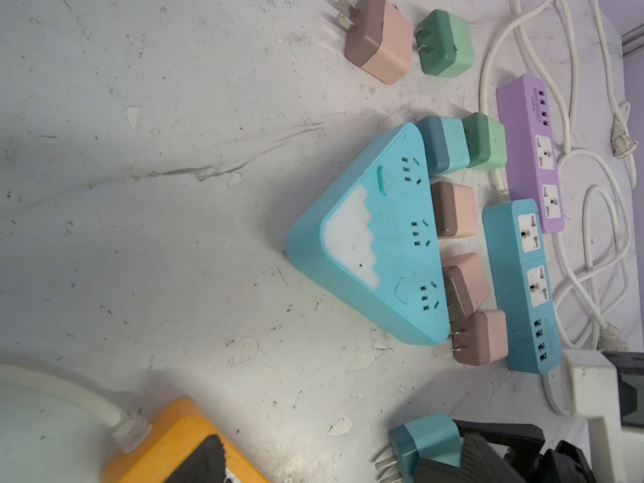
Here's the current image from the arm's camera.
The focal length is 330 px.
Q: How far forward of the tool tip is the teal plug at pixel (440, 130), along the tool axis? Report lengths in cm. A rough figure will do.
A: 22
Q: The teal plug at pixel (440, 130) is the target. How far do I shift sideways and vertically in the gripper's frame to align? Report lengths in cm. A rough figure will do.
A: right 8 / up 7
